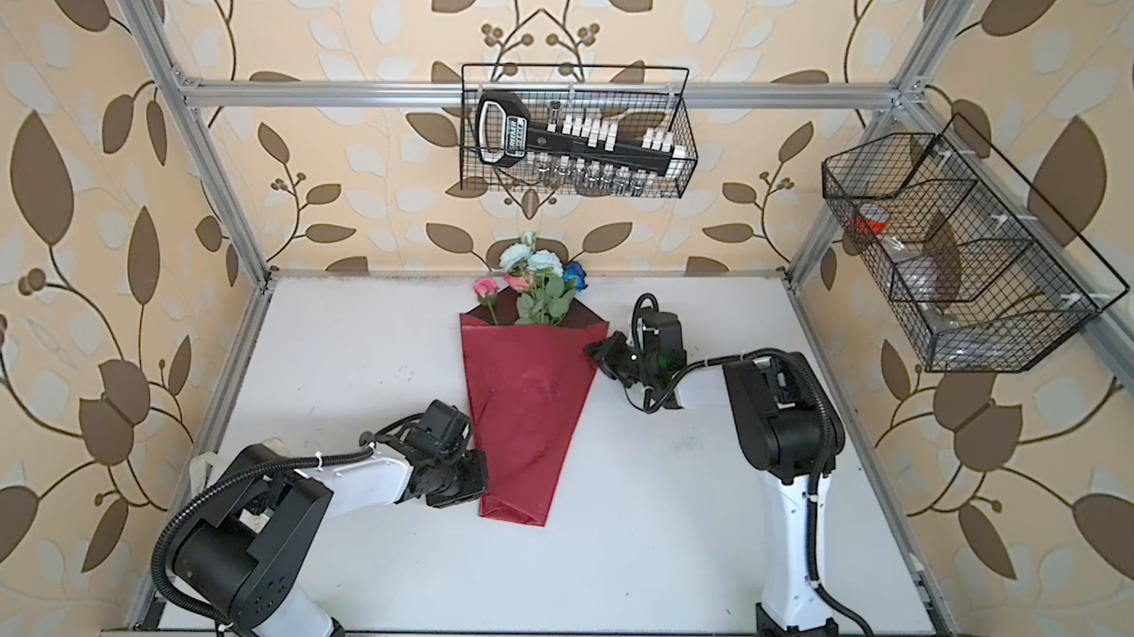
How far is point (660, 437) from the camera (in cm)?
97.7
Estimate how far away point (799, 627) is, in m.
0.64
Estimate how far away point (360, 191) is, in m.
1.11
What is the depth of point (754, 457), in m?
0.63
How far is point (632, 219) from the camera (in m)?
1.16
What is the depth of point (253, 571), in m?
0.45
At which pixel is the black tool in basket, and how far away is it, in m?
(506, 133), 0.877 m
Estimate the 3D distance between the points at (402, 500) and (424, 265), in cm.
68.0
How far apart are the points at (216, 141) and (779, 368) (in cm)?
100.2
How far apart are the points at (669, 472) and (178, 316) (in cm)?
88.4
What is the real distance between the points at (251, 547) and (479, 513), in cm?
47.2
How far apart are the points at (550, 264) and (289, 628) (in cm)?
78.0
